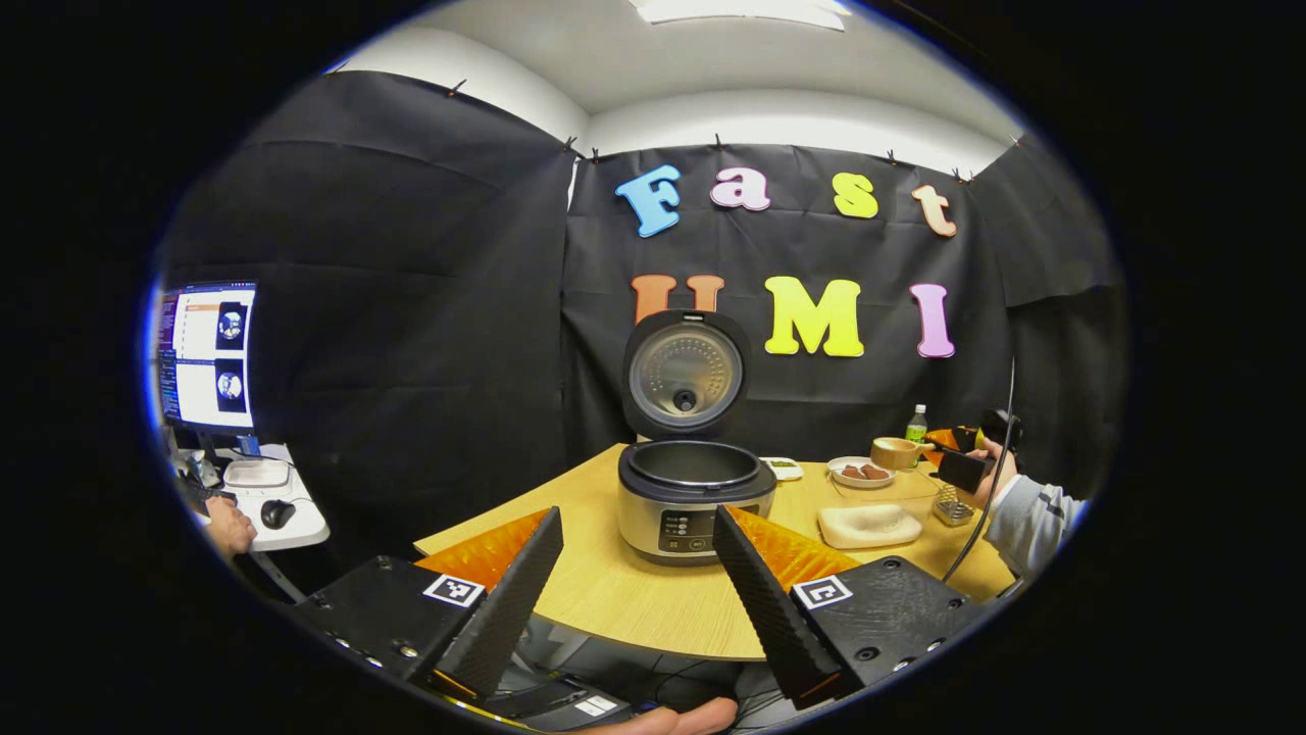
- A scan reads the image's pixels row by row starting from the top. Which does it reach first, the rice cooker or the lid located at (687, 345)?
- The lid.
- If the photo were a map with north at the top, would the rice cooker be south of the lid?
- Yes.
